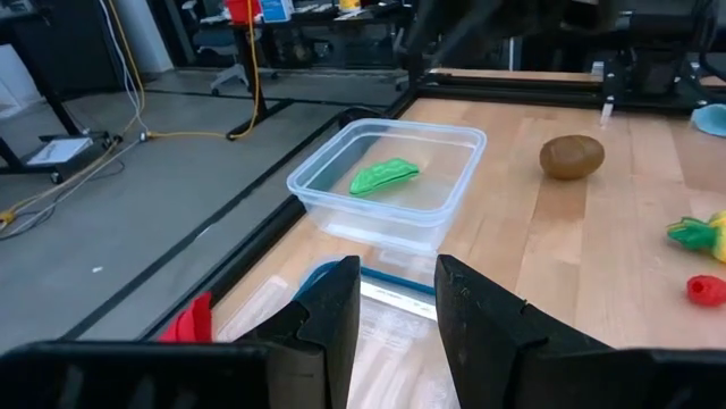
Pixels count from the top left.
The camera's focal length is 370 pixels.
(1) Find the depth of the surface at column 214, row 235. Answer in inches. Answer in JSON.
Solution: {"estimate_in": 69.9}
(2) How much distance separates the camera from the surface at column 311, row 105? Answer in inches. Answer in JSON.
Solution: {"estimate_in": 121.1}
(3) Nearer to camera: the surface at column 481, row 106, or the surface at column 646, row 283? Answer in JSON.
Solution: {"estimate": "surface at column 646, row 283"}
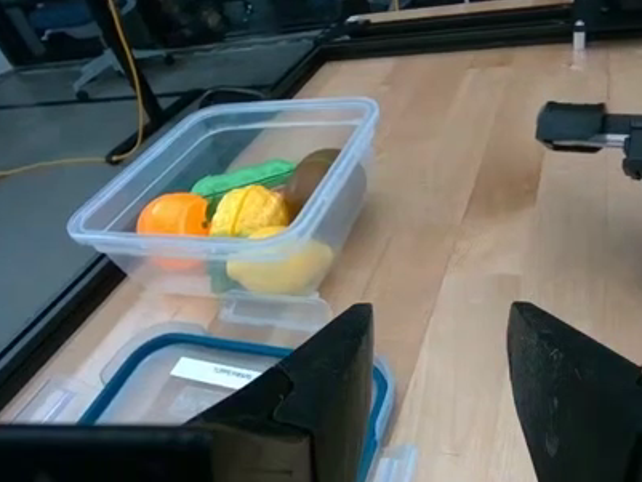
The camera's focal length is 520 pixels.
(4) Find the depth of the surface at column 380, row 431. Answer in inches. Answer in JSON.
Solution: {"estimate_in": 9.3}
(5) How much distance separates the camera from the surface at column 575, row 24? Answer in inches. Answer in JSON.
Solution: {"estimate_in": 19.7}
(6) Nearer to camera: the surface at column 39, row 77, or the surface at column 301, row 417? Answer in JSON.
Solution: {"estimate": "surface at column 301, row 417"}
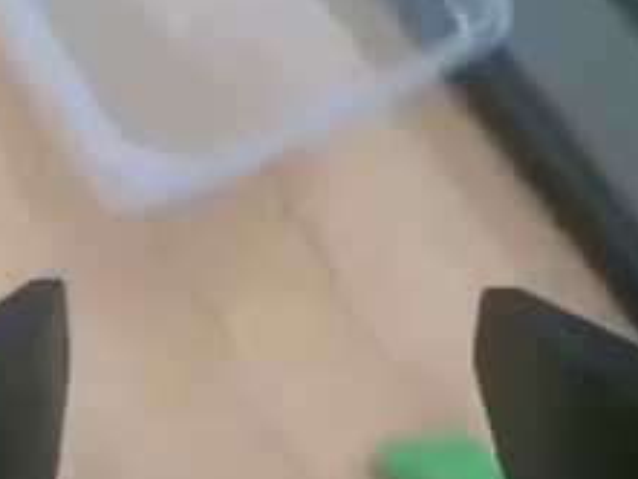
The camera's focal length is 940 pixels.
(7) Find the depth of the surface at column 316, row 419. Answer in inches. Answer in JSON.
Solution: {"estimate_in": 12.2}
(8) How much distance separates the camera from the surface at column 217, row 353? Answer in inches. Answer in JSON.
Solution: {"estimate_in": 12.2}
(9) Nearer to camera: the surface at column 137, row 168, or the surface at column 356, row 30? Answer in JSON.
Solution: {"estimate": "surface at column 137, row 168"}
